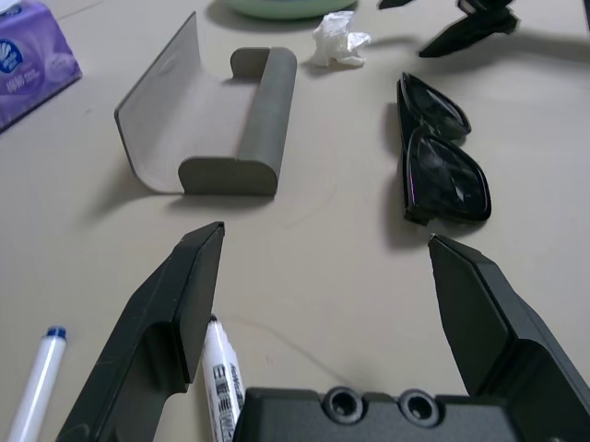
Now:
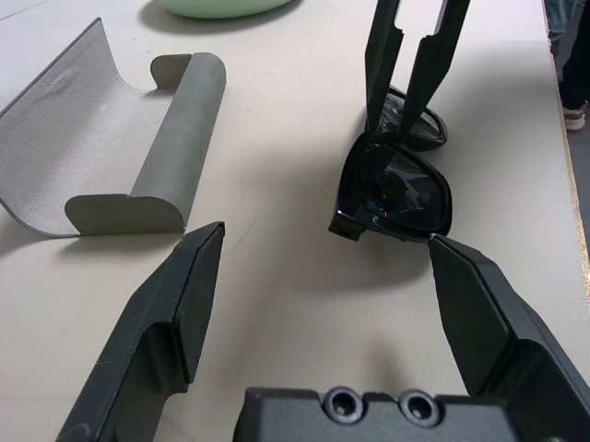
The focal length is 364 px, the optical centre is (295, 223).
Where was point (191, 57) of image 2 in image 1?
[269, 50]
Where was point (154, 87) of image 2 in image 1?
[231, 75]
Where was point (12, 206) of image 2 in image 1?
[134, 164]
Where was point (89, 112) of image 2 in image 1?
[182, 93]
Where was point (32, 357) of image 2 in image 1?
hidden
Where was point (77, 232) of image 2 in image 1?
[182, 190]
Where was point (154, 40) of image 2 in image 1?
[224, 35]
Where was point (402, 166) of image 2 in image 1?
moved
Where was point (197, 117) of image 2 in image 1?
[282, 100]
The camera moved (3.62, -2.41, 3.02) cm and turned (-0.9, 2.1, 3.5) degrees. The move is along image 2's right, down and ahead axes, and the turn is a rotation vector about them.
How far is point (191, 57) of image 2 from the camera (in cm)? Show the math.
Same point in image 1: (269, 50)
Lens distortion: small
Corrected for the turn = (269, 50) rotated by (0.9, -2.1, -3.5) degrees = (244, 45)
Disparity in x = 244 - 191 = 53 px
Pixels from centre = 244 - 295 = -51 px
Depth = (focal length * move right - pixels from centre * move ahead) / disparity = (364 * 3.62 - (-51) * 3.02) / 53 = (1317.68 - (-154.02)) / 53 = 1471.7 / 53 = 27.8 cm
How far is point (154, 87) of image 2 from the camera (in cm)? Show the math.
Same point in image 1: (231, 75)
Lens distortion: small
Corrected for the turn = (231, 75) rotated by (0.9, -2.1, -3.5) degrees = (207, 72)
Disparity in x = 207 - 154 = 53 px
Pixels from centre = 207 - 295 = -88 px
Depth = (focal length * move right - pixels from centre * move ahead) / disparity = (364 * 3.62 - (-88) * 3.02) / 53 = (1317.68 - (-265.76)) / 53 = 1583.44 / 53 = 29.9 cm
